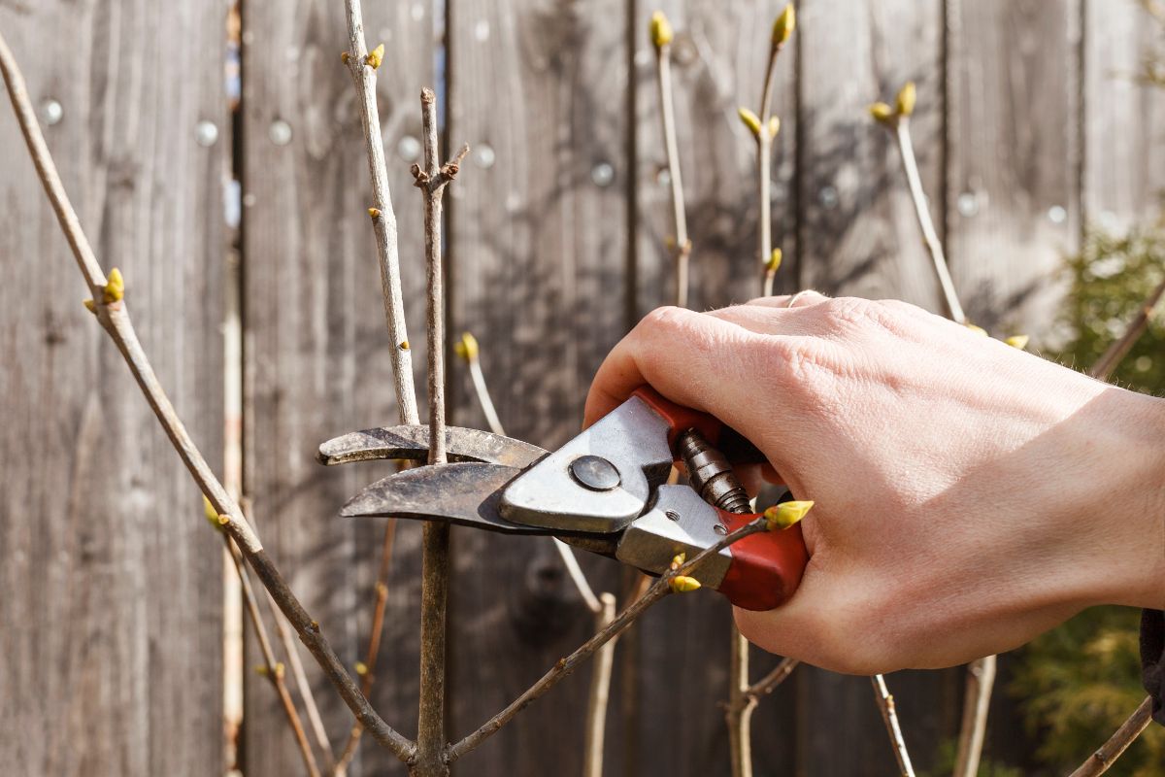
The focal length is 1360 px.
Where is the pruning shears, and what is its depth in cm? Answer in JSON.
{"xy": [594, 491], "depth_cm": 38.8}
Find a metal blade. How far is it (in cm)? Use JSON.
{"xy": [445, 497], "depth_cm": 35.9}
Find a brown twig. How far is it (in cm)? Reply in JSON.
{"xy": [598, 641], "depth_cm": 33.7}
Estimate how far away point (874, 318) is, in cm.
39.9
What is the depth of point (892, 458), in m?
0.36
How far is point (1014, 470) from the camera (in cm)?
36.4
